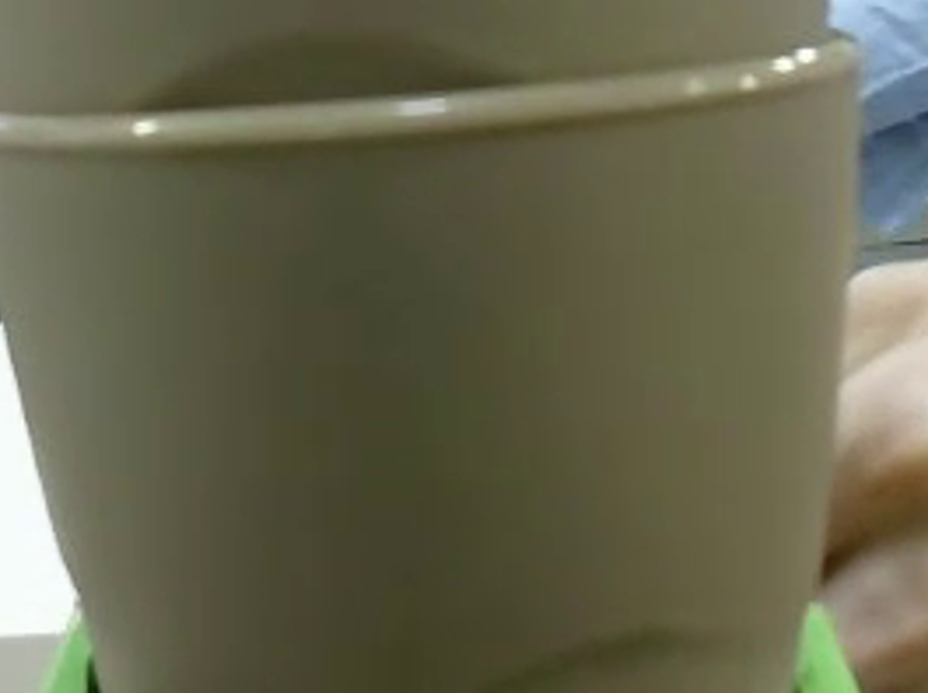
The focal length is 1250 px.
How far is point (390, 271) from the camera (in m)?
0.08
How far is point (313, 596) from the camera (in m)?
0.09
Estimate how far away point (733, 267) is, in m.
0.09
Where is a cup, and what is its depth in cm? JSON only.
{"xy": [425, 397], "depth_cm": 8.3}
